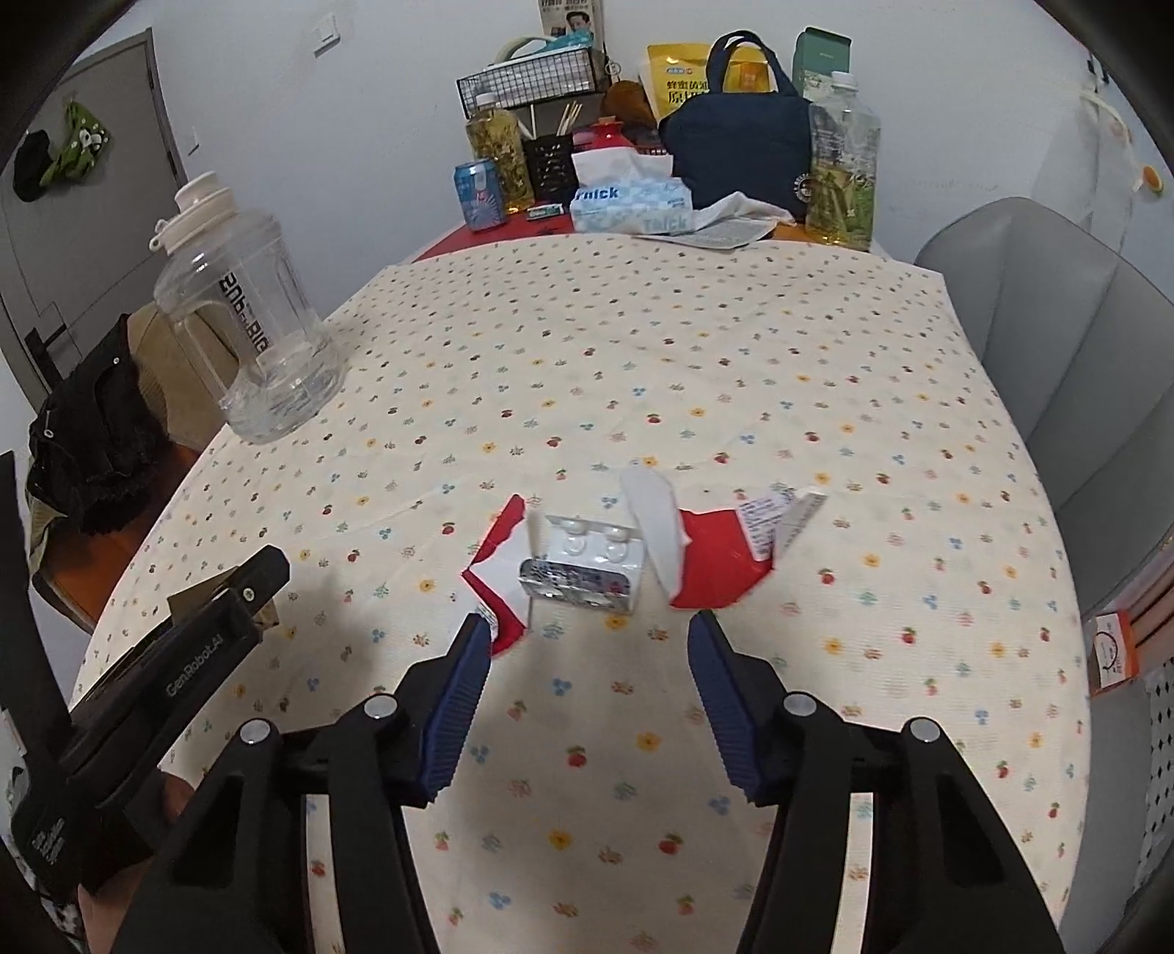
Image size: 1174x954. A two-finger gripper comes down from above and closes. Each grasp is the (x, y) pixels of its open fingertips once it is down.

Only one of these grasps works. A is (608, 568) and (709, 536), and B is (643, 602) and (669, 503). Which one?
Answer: A

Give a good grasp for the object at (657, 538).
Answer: [[616, 566], [701, 536]]

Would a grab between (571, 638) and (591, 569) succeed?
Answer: Yes

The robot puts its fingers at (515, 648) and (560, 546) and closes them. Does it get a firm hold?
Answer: Yes

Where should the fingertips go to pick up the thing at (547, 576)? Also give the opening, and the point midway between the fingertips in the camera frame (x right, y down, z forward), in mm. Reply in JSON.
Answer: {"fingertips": [[560, 652], [593, 555]], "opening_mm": 45, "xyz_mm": [-4, 39, 175]}

